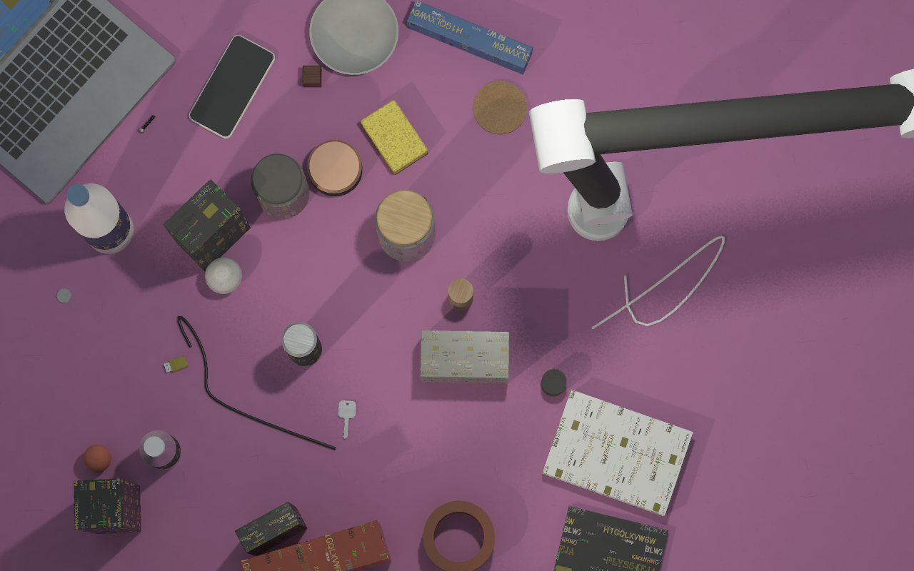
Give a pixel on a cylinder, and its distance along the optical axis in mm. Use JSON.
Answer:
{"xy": [460, 294], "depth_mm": 3449}

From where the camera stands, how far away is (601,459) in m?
3.468

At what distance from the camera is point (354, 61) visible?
3.582 m

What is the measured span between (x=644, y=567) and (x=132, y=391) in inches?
32.73

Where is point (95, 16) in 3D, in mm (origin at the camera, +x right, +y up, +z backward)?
(-570, 424, -3586)

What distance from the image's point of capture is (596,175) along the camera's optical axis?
313.2 cm

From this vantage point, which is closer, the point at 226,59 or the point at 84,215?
the point at 84,215

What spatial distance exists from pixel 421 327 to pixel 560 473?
0.313m

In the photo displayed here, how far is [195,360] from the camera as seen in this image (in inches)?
138.56

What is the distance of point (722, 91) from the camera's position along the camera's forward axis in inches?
140.93

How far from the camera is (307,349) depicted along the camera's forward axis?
338.7cm

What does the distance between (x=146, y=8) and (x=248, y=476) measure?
760 mm

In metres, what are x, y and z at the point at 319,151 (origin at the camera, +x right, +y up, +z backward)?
(-0.213, 0.208, -3.531)

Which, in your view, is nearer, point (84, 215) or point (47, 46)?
point (84, 215)

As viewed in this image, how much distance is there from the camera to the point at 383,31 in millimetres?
3587

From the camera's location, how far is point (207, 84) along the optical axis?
357.4 cm

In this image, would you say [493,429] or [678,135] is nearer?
[678,135]

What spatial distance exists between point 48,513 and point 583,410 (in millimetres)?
834
